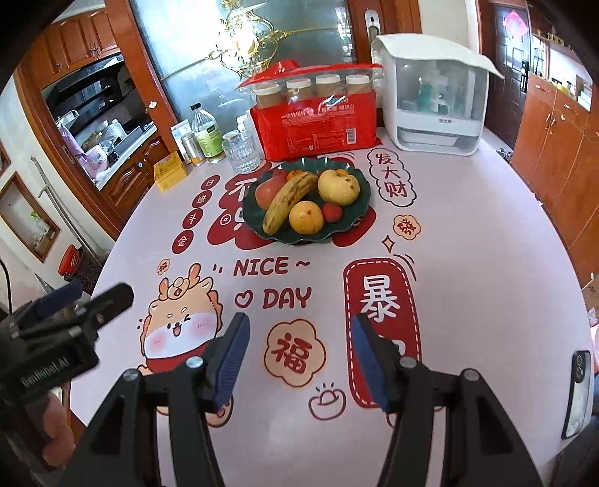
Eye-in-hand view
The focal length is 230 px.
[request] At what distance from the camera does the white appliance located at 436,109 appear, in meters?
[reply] around 0.365 meters
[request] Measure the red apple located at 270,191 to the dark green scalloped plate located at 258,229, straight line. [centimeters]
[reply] around 6.8 centimeters
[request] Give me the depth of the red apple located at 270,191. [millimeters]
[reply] around 382 millimeters
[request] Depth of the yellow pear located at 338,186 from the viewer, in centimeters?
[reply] around 35.6 centimeters
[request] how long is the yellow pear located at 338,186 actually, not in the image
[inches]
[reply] around 2.8 inches
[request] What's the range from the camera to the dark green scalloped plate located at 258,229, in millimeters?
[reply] around 380 millimeters
